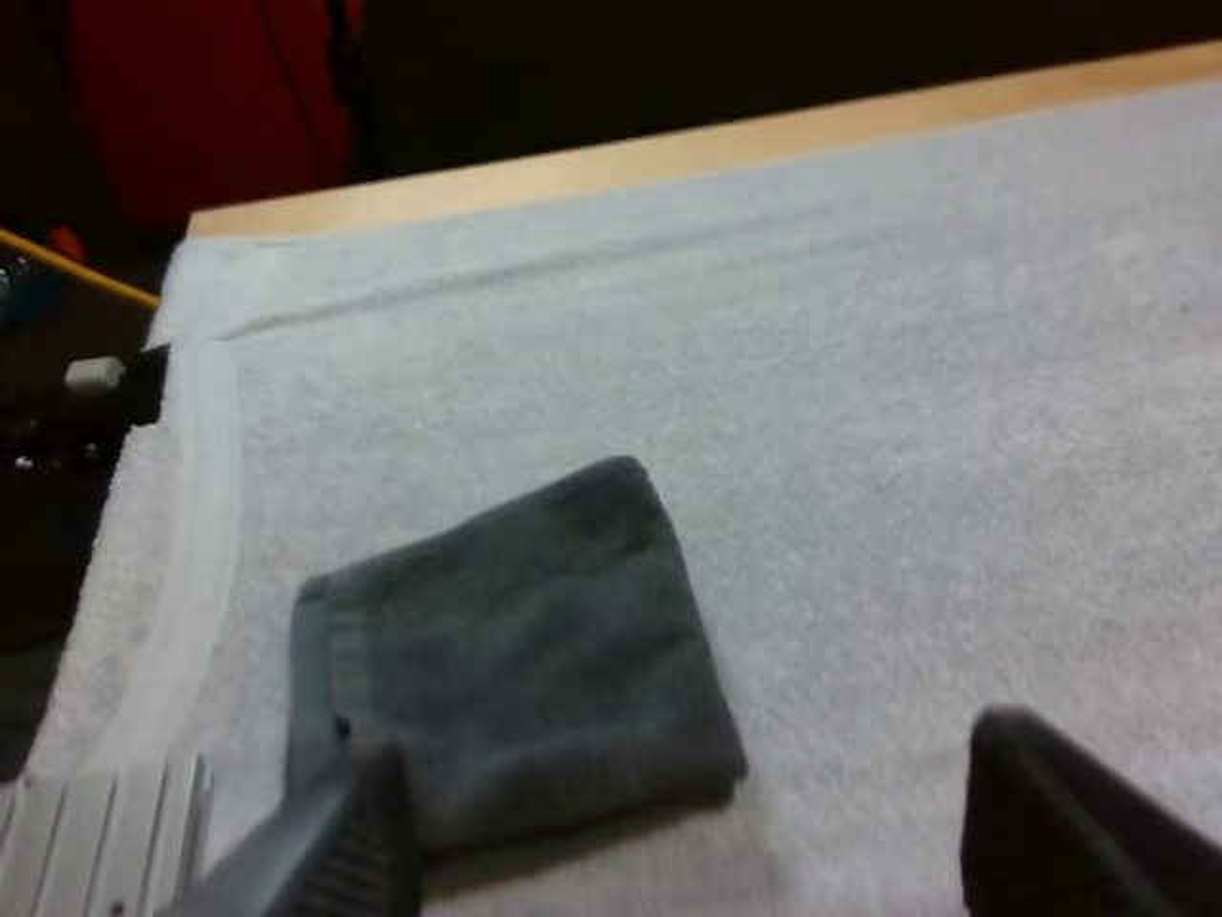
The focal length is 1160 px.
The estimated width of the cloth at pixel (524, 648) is 0.147 m.
